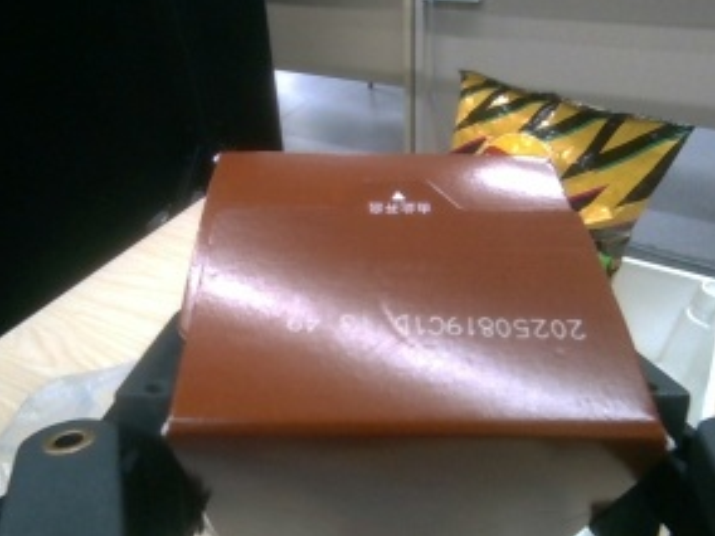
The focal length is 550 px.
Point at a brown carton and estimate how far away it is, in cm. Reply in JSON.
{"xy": [411, 335], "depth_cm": 7.0}
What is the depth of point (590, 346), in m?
0.07
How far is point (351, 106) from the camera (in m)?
2.53
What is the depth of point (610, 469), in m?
0.07
